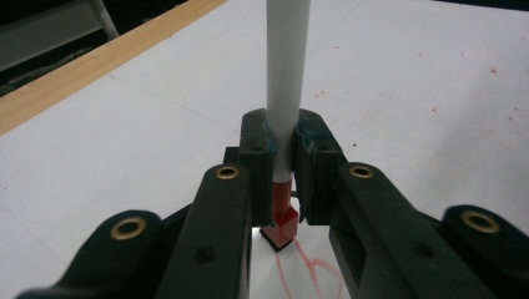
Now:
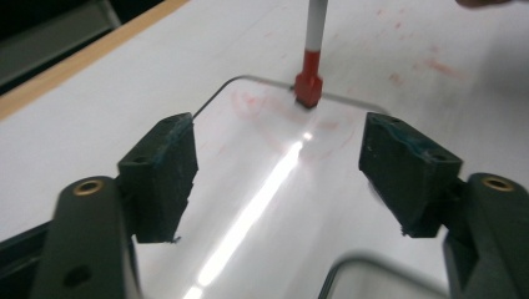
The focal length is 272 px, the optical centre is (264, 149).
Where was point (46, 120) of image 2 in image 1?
out of view
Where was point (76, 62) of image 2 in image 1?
[17, 104]
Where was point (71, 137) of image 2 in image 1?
out of view
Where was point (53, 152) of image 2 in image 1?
out of view
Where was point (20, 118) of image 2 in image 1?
out of view
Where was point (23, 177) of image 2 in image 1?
out of view
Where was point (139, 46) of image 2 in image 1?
[112, 93]
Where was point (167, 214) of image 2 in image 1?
on the gripper
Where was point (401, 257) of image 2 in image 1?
out of view
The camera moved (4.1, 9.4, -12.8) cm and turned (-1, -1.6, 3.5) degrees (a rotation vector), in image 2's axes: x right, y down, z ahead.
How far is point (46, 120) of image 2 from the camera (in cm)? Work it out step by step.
Same point in image 1: out of view, so can't triangulate
Depth by eye ≈ 28.1 cm
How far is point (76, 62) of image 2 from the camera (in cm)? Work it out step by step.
Same point in image 1: (17, 104)
Lens distortion: small
Corrected for the turn = (17, 104) rotated by (1, 1.6, -3.5) degrees = (28, 115)
Disparity in y = 115 - 62 = 53 px
Pixels from centre = 115 - 149 = -34 px
Depth = (focal length × move down - pixels from centre × move ahead) / disparity = (272 × 9.4 - (-34) × (-12.8)) / 53 = (2556.8 - 435.2) / 53 = 2121.6 / 53 = 40.0 cm
